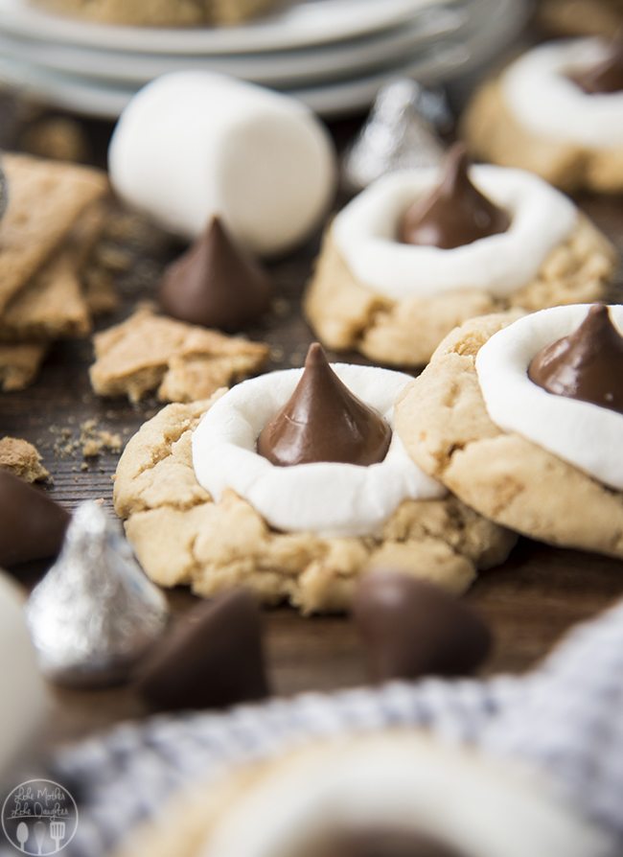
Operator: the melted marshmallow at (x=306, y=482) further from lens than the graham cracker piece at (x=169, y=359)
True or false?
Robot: False
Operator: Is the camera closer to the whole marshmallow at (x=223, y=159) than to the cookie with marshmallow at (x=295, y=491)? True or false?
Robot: False
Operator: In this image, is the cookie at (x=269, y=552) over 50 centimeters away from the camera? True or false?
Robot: False
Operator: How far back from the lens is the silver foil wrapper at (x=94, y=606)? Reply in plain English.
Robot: Estimated at 24.3 centimeters.
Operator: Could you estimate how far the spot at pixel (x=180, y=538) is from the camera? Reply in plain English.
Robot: Estimated at 26.7 centimeters.
